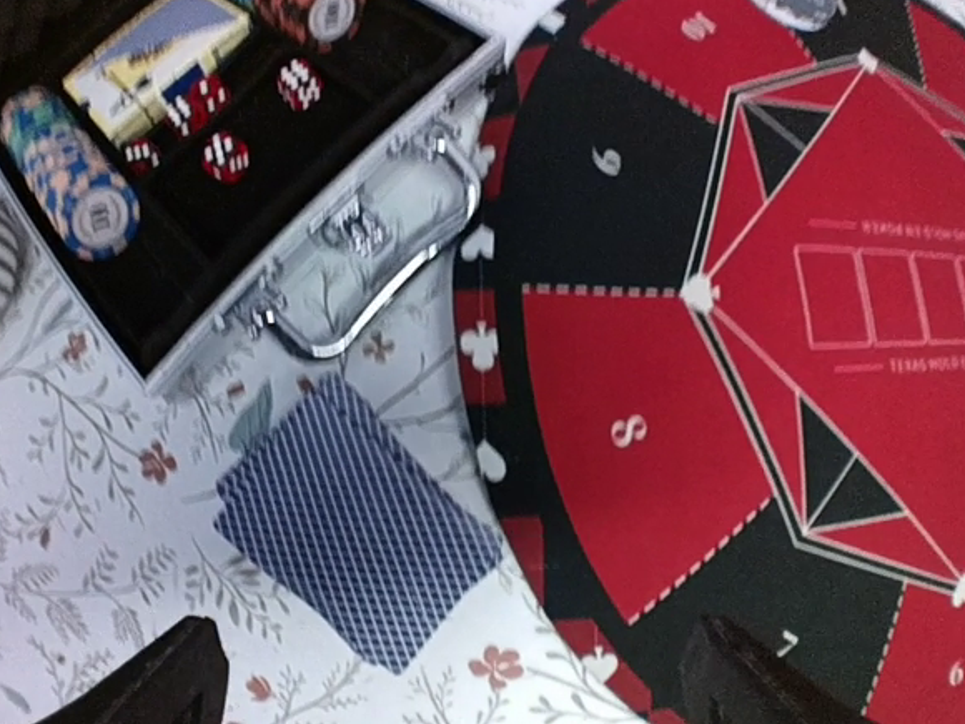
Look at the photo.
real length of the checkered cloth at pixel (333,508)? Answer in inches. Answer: I'd put the checkered cloth at pixel (333,508) at 3.4 in.
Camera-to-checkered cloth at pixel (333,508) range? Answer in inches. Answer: The checkered cloth at pixel (333,508) sits about 7.3 in away.
